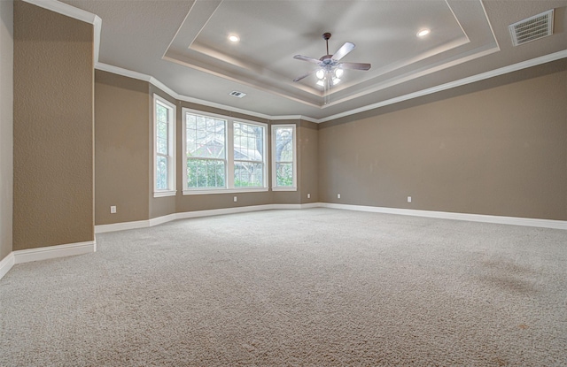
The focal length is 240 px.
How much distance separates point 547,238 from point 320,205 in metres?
4.89

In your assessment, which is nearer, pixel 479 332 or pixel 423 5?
pixel 479 332

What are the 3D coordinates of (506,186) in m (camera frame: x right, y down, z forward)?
(3.94, 0.05, 4.28)

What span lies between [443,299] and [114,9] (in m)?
4.13

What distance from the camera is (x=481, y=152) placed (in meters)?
4.55

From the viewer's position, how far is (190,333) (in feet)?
4.05

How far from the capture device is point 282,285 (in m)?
1.82

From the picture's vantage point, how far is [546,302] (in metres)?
1.53

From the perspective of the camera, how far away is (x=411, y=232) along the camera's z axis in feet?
12.0

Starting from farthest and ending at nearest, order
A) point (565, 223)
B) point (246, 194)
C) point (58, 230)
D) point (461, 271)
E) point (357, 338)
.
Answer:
point (246, 194)
point (565, 223)
point (58, 230)
point (461, 271)
point (357, 338)

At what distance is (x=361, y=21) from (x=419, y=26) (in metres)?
0.88

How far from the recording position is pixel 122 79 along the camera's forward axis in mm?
4086

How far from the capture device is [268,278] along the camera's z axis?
1.96 m

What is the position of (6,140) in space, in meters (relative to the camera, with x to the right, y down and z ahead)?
(-2.52, -0.40, 2.20)

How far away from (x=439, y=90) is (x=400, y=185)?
215cm

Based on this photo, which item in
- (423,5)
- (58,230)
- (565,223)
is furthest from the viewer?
(565,223)

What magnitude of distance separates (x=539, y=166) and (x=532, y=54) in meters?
1.79

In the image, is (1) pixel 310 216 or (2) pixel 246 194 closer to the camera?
(1) pixel 310 216

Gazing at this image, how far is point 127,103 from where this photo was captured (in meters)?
4.12

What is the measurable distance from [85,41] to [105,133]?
5.14ft

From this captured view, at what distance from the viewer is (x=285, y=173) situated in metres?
7.10

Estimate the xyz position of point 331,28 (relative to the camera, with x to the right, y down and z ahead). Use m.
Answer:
(0.69, -2.21, 3.45)
